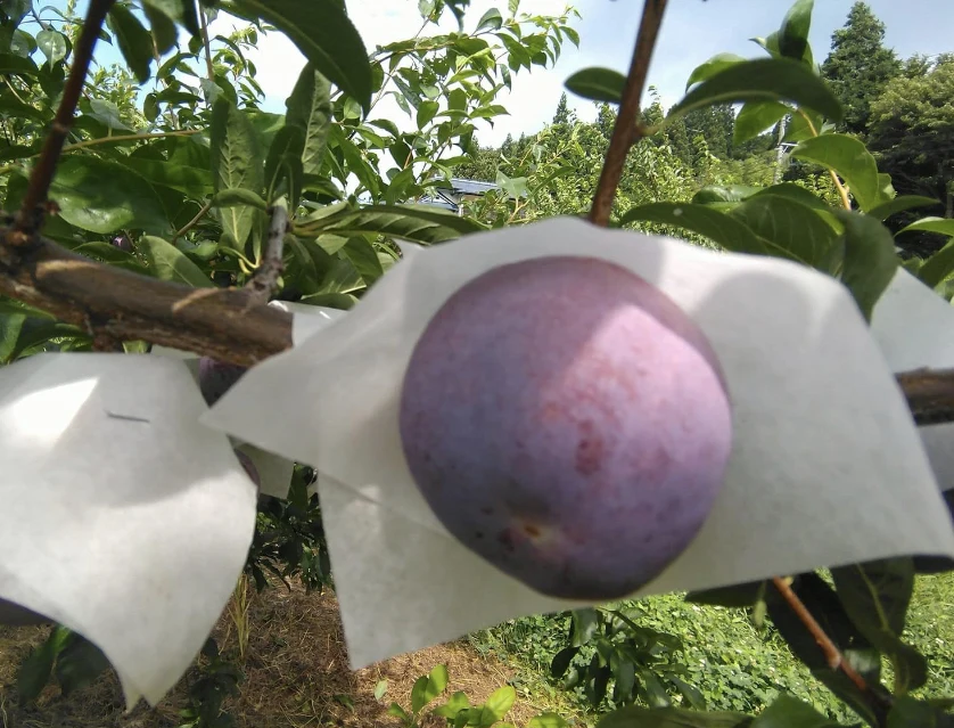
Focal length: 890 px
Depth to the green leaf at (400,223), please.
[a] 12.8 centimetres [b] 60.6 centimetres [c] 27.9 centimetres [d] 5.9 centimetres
[c] 27.9 centimetres
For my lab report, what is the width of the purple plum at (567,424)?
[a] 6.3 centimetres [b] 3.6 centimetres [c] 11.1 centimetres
[a] 6.3 centimetres
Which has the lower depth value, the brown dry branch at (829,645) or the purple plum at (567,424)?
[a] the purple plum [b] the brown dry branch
[a] the purple plum
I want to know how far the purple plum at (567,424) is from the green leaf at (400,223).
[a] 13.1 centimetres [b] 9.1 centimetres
[a] 13.1 centimetres
